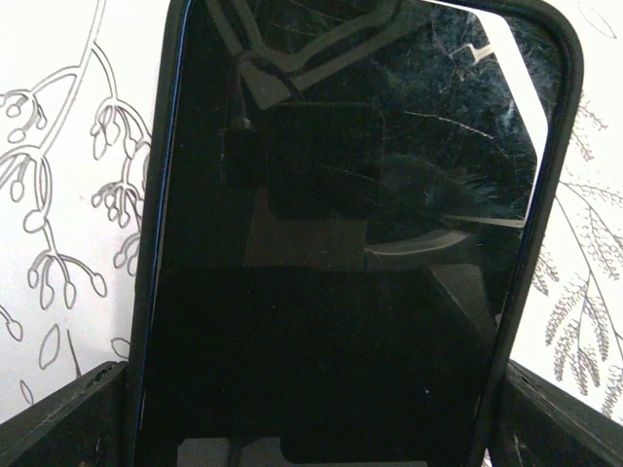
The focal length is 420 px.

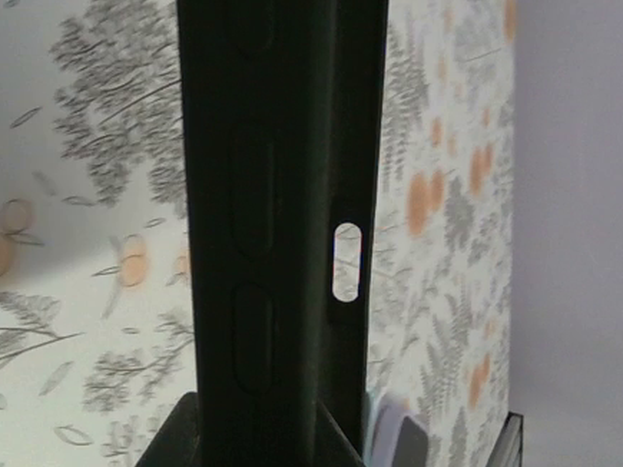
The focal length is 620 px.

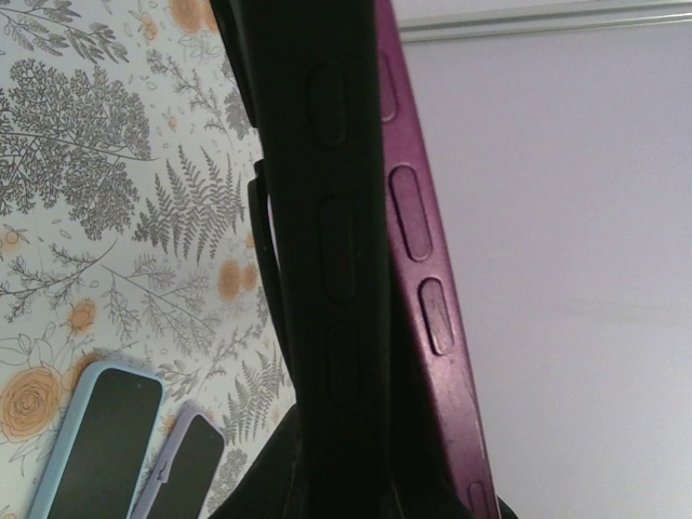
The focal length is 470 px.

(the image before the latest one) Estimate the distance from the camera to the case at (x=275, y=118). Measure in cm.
Depth: 4.7 centimeters.
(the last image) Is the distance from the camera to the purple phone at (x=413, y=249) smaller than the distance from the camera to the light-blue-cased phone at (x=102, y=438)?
yes
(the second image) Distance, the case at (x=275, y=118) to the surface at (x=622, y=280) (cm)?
Around 73.9 centimeters.
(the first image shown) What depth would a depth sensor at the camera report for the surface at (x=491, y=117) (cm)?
Close to 8.7 centimeters.
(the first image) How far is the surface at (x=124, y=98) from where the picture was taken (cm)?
Roughly 8.7 centimeters.
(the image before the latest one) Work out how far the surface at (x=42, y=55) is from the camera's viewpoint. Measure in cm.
That's 14.2 centimeters.
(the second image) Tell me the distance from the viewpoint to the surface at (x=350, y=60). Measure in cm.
Approximately 10.3 centimeters.
